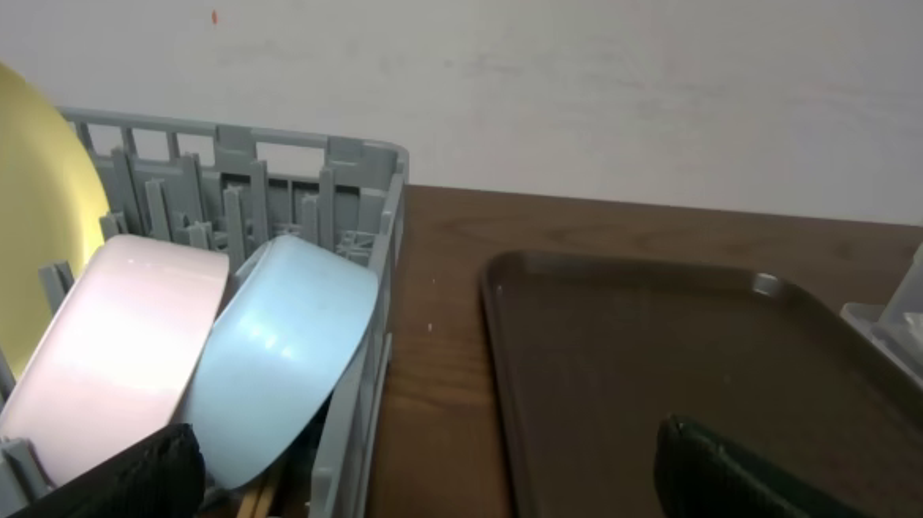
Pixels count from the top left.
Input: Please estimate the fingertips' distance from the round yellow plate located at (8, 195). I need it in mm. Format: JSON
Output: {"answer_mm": 310}
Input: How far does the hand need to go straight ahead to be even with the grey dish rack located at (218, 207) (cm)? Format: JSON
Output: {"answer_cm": 36.0}
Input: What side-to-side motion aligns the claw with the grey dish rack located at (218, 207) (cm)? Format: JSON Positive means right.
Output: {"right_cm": -18.0}
